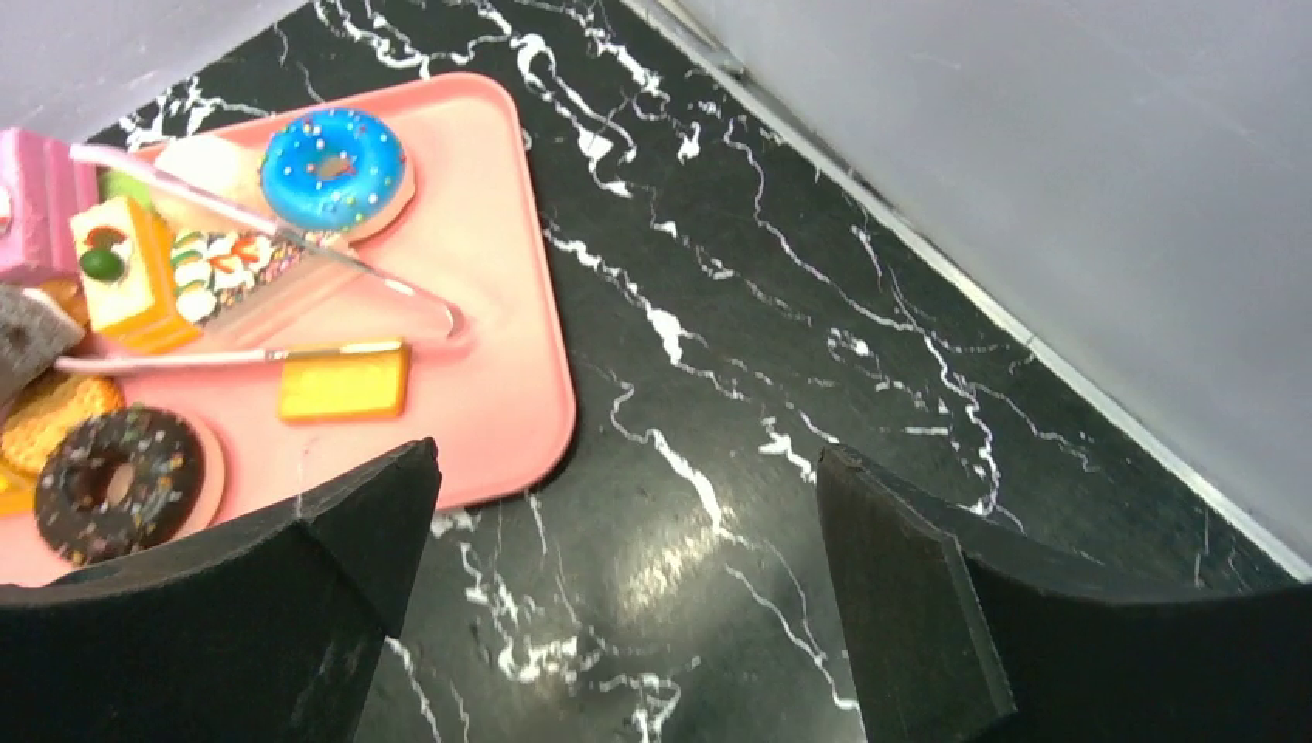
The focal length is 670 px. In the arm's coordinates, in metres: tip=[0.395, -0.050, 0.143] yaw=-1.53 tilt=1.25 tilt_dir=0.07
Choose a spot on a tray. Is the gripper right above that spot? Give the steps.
Tray: at (489, 401)
Spot straight below the gripper: (666, 539)
Offset right in the image ≈ -0.077 m
Offset up in the image ≈ 0.060 m
Image right, in the arm's axes = (cos(yaw), sin(yaw)) = (cos(-1.53), sin(-1.53)) = (0.041, -0.999)
Image up, in the arm's axes = (-sin(yaw), cos(yaw)) = (0.999, 0.041)
Move = offset right × image right + offset up × image up = -0.077 × (0.041, -0.999) + 0.060 × (0.999, 0.041) = (0.057, 0.079) m
Goal = tip + move = (0.395, -0.050) + (0.057, 0.079) = (0.452, 0.029) m
Distance to move = √(0.057² + 0.079²) = 0.097 m
Lined up (within 0.02 m)? 0.097 ≥ 0.02, so no
